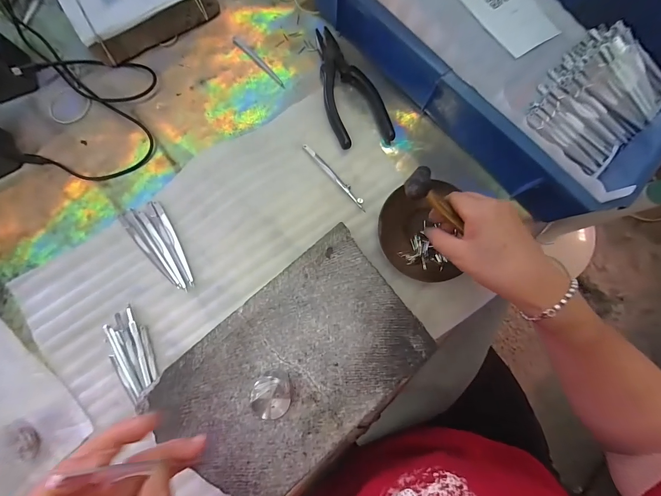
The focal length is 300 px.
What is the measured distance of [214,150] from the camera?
353mm

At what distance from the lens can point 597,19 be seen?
0.390 m

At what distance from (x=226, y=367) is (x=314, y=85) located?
1.108ft

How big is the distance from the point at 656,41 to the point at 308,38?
0.429m

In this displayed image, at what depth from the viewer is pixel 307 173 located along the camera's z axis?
1.161ft

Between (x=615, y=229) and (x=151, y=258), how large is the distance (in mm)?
1265

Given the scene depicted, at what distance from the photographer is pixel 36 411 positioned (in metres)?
0.311

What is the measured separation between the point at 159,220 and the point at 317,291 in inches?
8.03

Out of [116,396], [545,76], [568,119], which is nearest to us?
[116,396]

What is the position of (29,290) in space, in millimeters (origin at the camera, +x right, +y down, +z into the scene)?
(-332, 47, 327)

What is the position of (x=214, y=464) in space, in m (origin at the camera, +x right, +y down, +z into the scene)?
(-0.100, 0.188, 0.257)

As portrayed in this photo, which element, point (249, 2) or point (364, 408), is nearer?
point (364, 408)

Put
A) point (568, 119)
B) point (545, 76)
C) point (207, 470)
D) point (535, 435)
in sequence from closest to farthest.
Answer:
1. point (207, 470)
2. point (568, 119)
3. point (545, 76)
4. point (535, 435)

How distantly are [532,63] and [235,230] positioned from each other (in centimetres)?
44.1

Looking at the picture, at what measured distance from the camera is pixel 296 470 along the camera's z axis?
0.855 feet

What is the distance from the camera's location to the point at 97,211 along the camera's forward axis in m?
0.341

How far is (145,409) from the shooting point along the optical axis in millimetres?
261

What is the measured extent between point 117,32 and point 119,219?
0.707 feet

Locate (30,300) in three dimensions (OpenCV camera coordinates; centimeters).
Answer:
(-33.0, 5.7, 32.6)

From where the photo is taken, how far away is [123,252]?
1.100ft

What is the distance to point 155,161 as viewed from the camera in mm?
352

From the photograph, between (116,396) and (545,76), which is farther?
(545,76)
